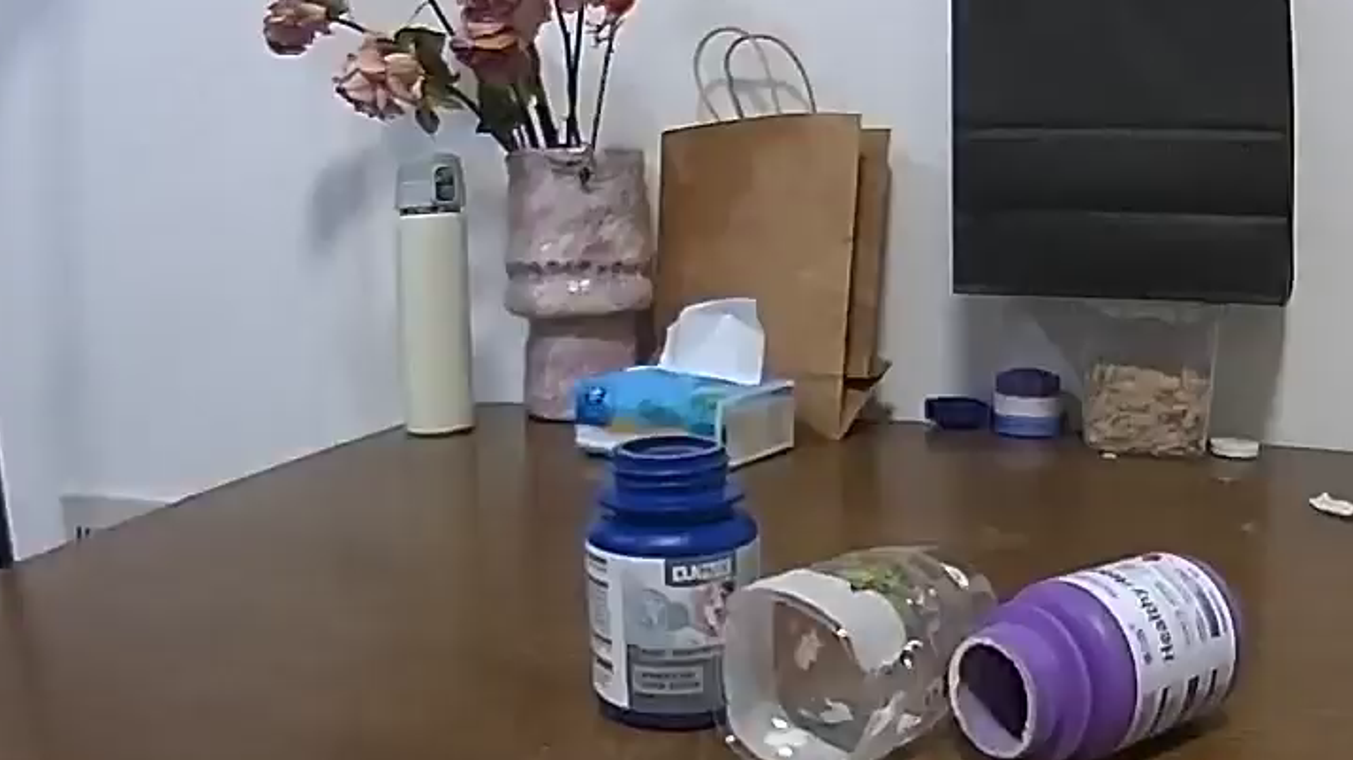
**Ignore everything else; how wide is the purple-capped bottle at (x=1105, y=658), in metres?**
Around 0.061 metres.

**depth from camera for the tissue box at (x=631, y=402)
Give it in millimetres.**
Around 826 millimetres.

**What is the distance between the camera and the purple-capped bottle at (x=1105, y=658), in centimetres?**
Around 36.2 centimetres.

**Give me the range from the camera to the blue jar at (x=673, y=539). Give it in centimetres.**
Around 39.9 centimetres.

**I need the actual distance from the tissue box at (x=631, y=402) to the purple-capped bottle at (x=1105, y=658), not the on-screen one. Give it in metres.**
Around 0.534 metres.

